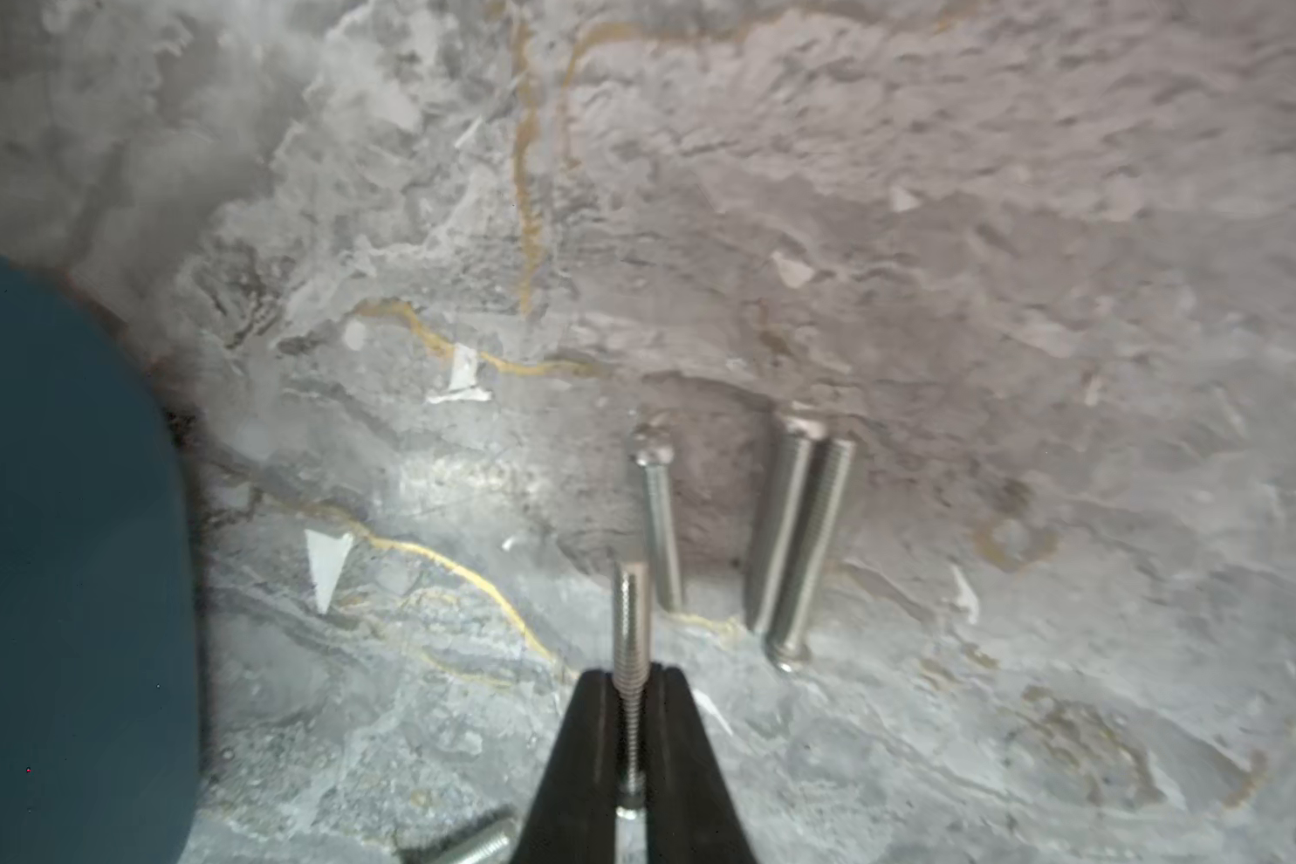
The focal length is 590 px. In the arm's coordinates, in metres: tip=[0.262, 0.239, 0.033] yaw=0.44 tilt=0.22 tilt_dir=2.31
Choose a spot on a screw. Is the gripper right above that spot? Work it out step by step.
Screw: pixel (783, 646)
Where the gripper would land: (650, 615)
Error right in the picture ~ 0.025 m
Error up in the picture ~ -0.001 m
Picture right, in the arm's axes = (cos(yaw), sin(yaw)) = (cos(0.44), sin(0.44)) = (0.905, 0.426)
Picture up, in the arm's axes = (-sin(yaw), cos(yaw)) = (-0.426, 0.905)
Move = error right * picture right + error up * picture up = 0.025 * (0.905, 0.426) + (-0.001) * (-0.426, 0.905) = (0.023, 0.010) m
New position = tip + move = (0.262, 0.239) + (0.023, 0.010) = (0.285, 0.249) m
Distance to move = sqrt(0.023**2 + 0.010**2) = 0.025 m
Lined up (within 0.02 m)? 0.025 >= 0.02, so no
